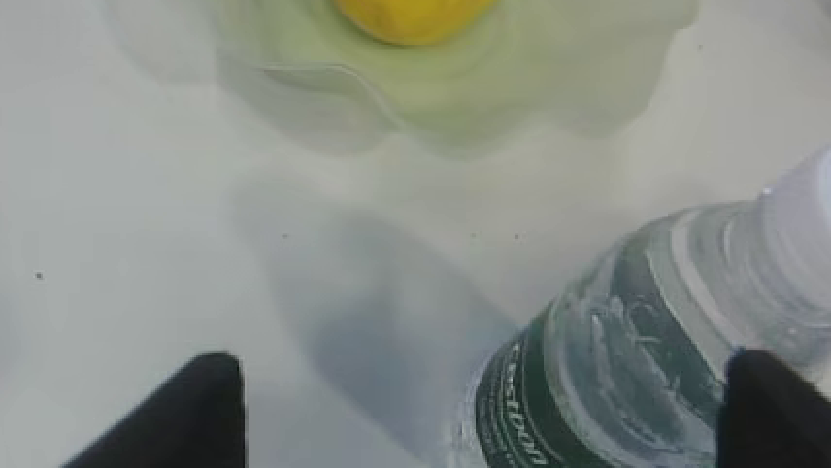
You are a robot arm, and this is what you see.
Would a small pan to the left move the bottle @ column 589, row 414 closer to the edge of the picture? yes
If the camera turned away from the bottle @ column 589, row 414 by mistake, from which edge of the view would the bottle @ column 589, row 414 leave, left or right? right
